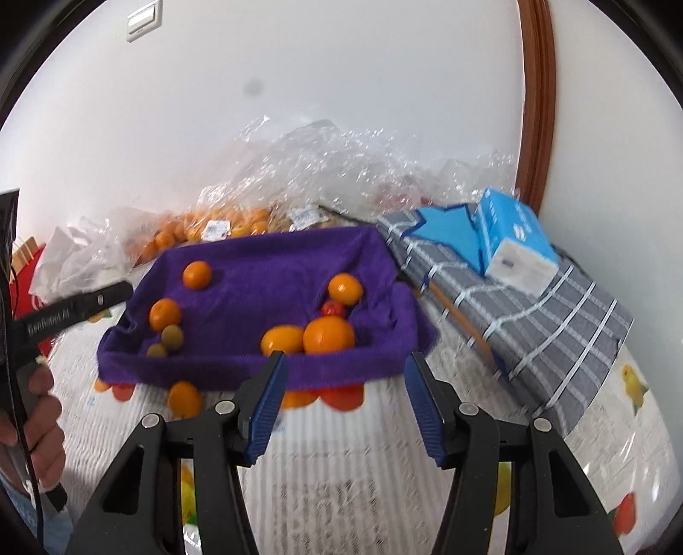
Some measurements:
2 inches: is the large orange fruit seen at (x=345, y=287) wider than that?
no
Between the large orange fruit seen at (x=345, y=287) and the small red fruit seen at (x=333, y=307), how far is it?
1.0 inches
